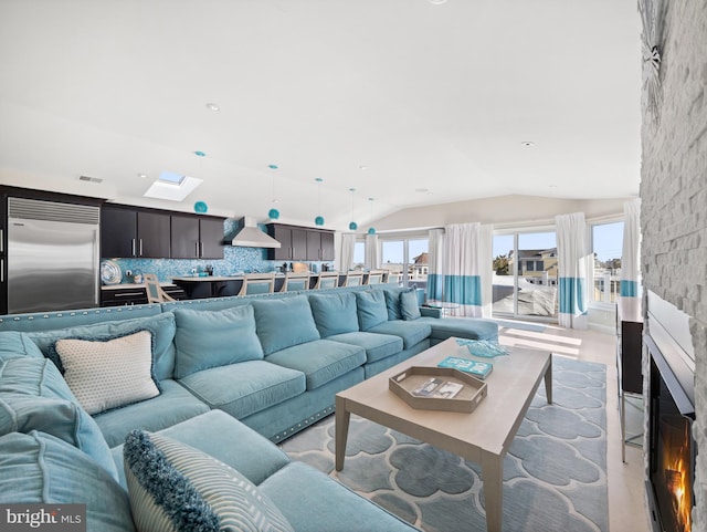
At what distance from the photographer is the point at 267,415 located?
190 centimetres

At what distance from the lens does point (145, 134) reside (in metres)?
3.58

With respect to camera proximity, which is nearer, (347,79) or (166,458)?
(166,458)

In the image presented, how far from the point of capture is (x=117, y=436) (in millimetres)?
1360

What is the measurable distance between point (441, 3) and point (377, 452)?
2.52m

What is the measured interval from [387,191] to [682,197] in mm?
5635

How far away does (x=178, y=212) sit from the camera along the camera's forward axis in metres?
5.57

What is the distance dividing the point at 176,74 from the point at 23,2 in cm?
82

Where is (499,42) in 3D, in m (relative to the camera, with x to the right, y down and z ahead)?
(0.86, -1.31, 1.85)

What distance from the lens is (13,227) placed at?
3629 millimetres

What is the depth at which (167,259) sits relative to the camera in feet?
18.2

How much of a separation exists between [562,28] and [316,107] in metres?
1.99

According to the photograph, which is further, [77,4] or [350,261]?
[350,261]

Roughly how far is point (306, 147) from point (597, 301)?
566cm

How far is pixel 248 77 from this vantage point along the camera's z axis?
2498mm

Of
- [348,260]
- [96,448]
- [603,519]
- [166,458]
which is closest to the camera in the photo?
[166,458]

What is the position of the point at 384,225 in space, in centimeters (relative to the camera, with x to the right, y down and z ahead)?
(84, -109, 838)

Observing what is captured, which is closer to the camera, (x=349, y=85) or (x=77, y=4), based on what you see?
(x=77, y=4)

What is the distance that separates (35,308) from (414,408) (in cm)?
468

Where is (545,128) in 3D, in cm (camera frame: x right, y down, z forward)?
(177, -127, 291)

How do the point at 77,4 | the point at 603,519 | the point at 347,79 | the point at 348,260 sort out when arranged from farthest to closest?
1. the point at 348,260
2. the point at 347,79
3. the point at 77,4
4. the point at 603,519

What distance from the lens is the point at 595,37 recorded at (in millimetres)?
1698

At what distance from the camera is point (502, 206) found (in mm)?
6570
